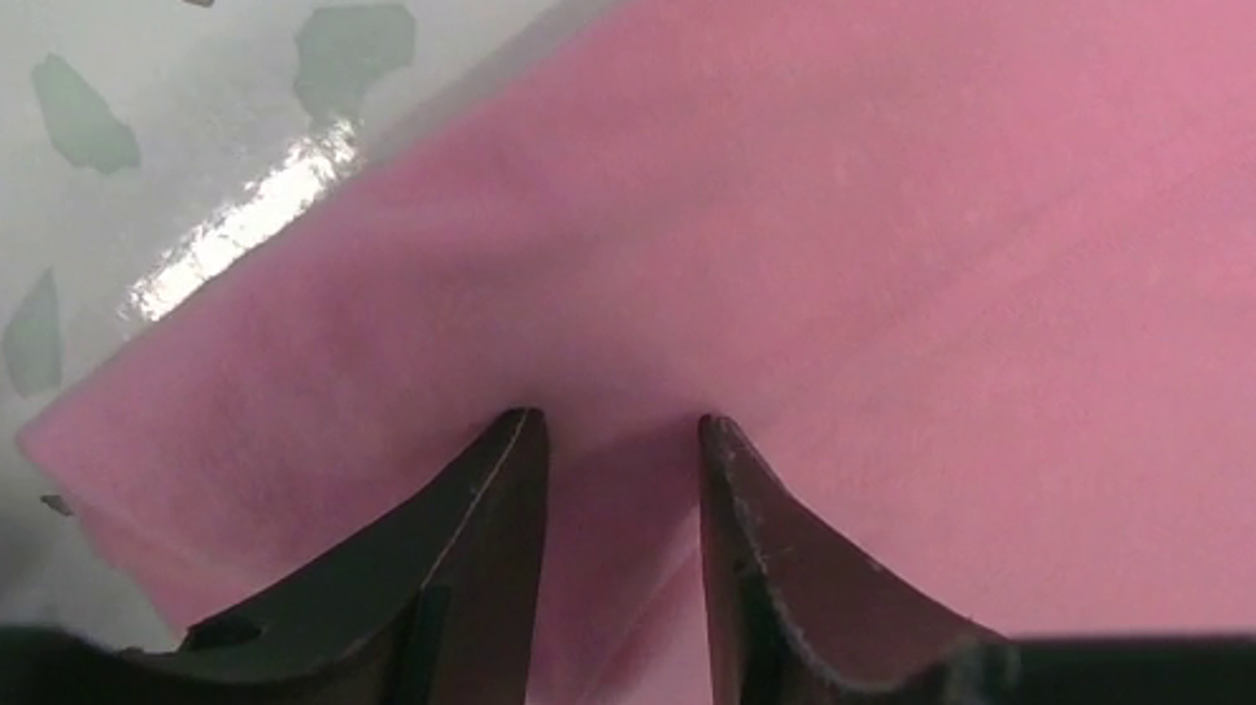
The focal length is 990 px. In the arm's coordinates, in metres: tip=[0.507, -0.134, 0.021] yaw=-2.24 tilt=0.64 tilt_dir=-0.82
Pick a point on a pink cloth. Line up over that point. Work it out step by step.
Pink cloth: pixel (1019, 173)
Going straight down, the gripper lands at: (616, 421)
Error right in the image ≈ 0.062 m
Error up in the image ≈ 0.038 m
Image right, in the arm's axes = (cos(yaw), sin(yaw)) = (cos(-2.24), sin(-2.24)) = (-0.620, -0.784)
Image up, in the arm's axes = (-sin(yaw), cos(yaw)) = (0.784, -0.620)
Move = error right × image right + error up × image up = 0.062 × (-0.620, -0.784) + 0.038 × (0.784, -0.620) = (-0.009, -0.072) m
Target = tip + move = (0.507, -0.134) + (-0.009, -0.072) = (0.498, -0.206) m
Length of the move = √((-0.009)² + (-0.072)²) = 0.073 m
Lined up before the move (within 0.02 m)? 0.073 ≥ 0.02, so no
